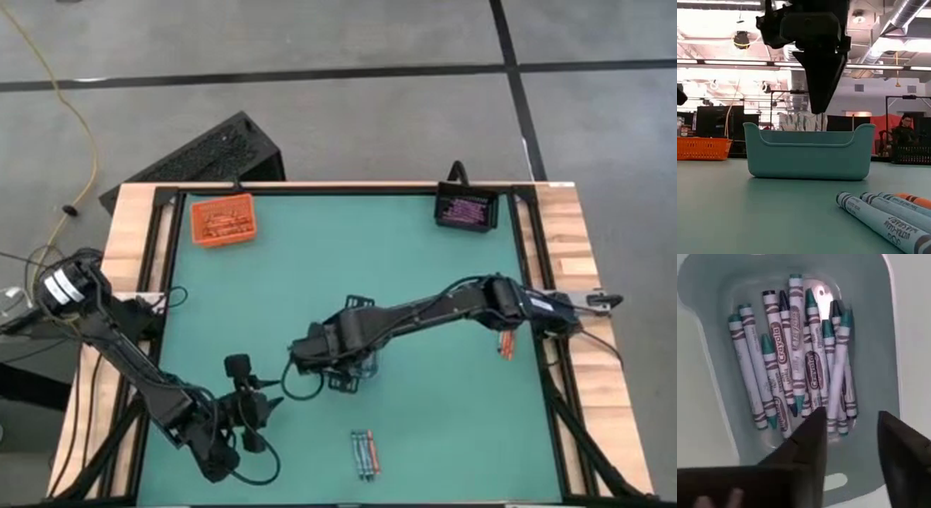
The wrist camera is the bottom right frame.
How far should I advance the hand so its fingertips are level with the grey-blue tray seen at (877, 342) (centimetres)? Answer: 5.4
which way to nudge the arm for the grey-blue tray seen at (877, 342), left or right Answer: right
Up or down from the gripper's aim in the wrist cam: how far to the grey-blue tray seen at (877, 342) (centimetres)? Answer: up 2.5
